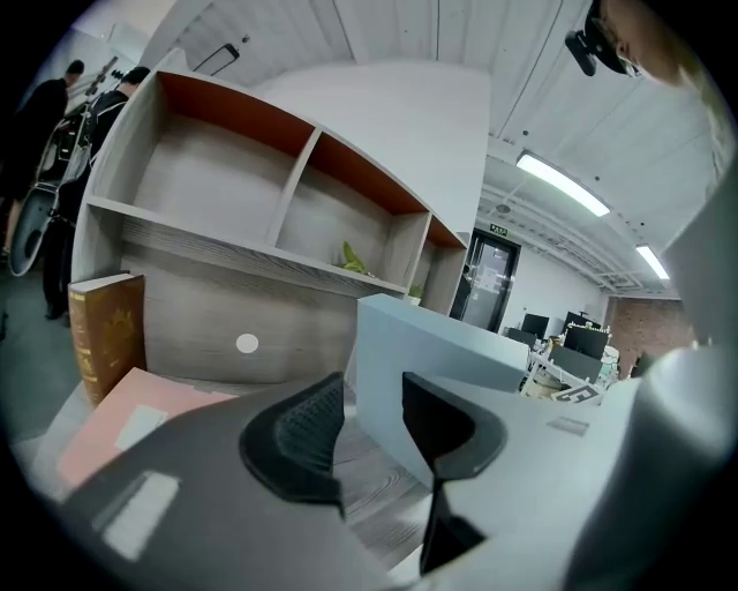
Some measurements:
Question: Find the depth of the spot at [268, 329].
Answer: 36.5 cm

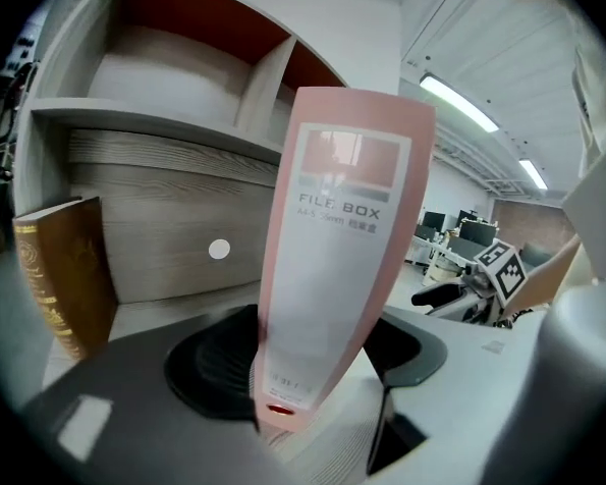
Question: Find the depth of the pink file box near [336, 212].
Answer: 6.7 cm

